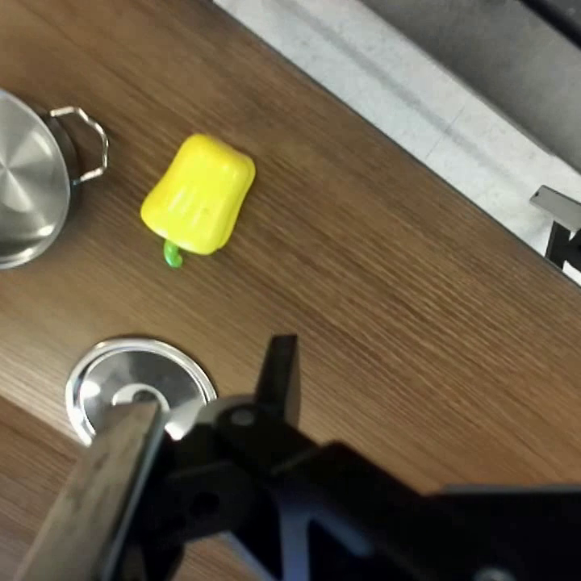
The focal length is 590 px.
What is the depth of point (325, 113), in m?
0.348
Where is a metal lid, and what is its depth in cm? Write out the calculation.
Location: (133, 369)
Edges: (66, 393), (212, 385)
Apparent size = √((212 - 66)² + (393 - 385)²) = 146 px
Physical size ≈ 10.0 cm
Distance = focal length × physical size / apparent size = 590 × 10.0 / 146 = 40.4 cm
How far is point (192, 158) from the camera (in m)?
0.328
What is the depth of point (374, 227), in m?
0.371
